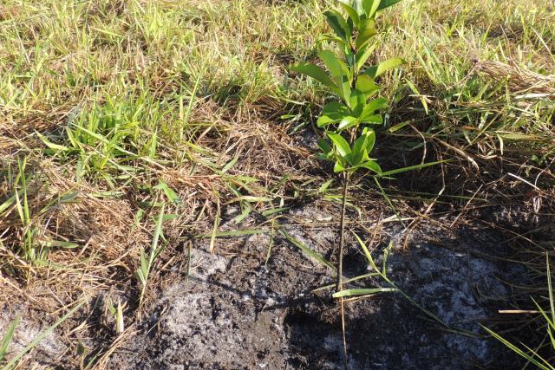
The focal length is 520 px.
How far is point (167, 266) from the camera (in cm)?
88.1
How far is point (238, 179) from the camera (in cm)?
104.1
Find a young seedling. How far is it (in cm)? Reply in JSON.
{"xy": [352, 94], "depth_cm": 78.6}
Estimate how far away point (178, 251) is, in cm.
90.8
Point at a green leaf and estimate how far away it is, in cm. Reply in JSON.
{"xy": [361, 292], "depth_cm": 84.2}
